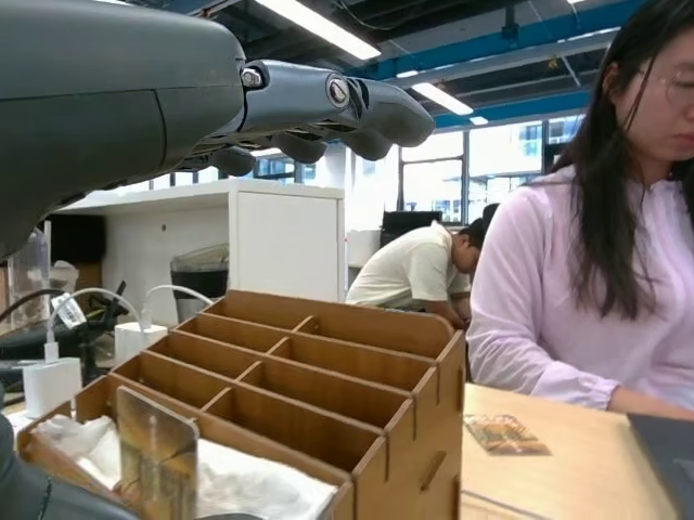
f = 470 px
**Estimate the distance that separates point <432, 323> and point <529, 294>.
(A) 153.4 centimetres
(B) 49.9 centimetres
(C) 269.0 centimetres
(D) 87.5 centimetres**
B

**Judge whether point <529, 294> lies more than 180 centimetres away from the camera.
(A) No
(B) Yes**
A

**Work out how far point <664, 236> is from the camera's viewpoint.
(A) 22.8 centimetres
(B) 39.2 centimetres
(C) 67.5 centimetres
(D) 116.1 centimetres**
C

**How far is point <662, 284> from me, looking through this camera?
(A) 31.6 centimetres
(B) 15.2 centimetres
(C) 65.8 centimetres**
C

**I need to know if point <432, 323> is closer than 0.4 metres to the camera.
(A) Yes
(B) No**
A

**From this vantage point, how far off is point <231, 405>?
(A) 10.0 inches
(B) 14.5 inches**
A

